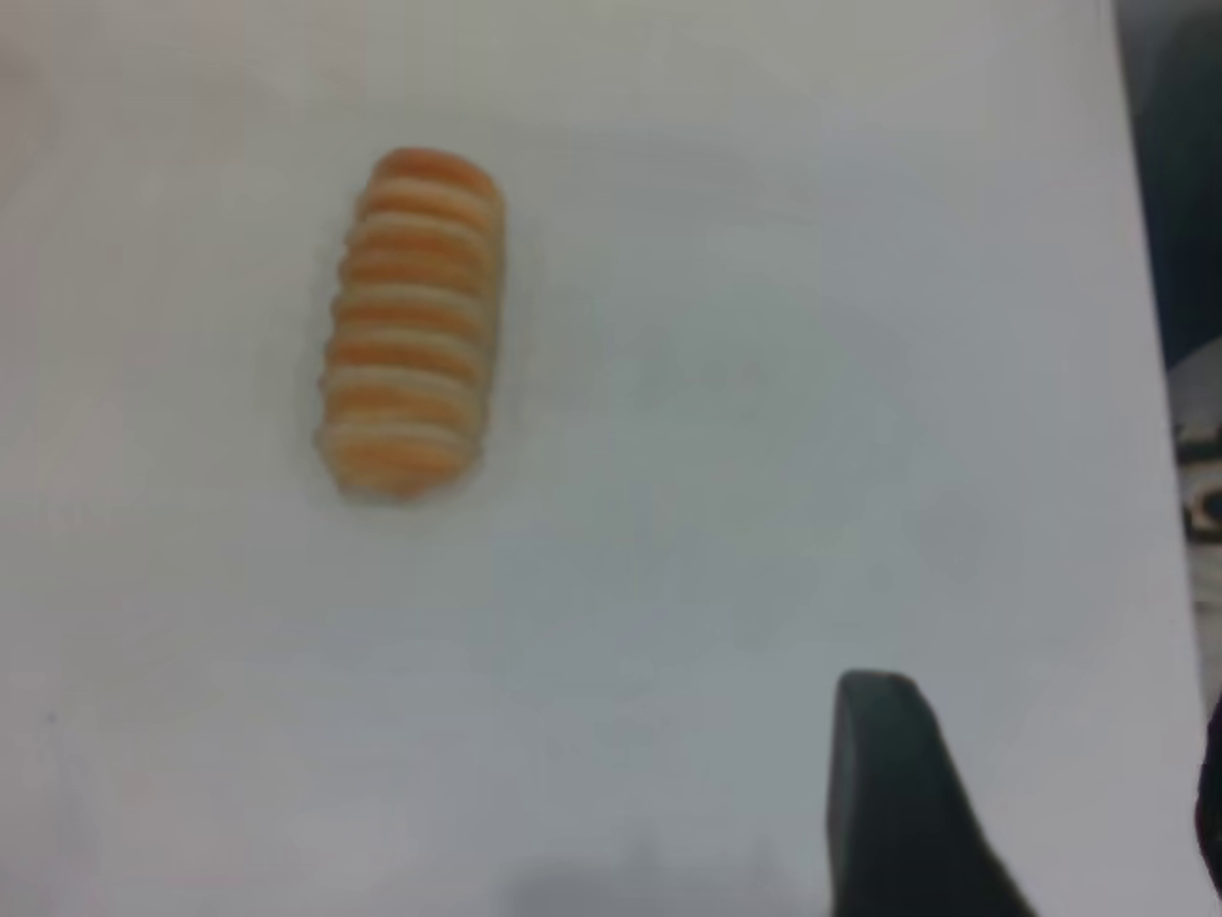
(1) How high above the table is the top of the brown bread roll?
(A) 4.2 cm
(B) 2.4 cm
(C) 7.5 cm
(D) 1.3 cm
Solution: A
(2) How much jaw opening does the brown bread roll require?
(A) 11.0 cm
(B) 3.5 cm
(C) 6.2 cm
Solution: C
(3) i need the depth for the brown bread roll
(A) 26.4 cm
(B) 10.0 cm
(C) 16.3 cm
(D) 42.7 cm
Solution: D
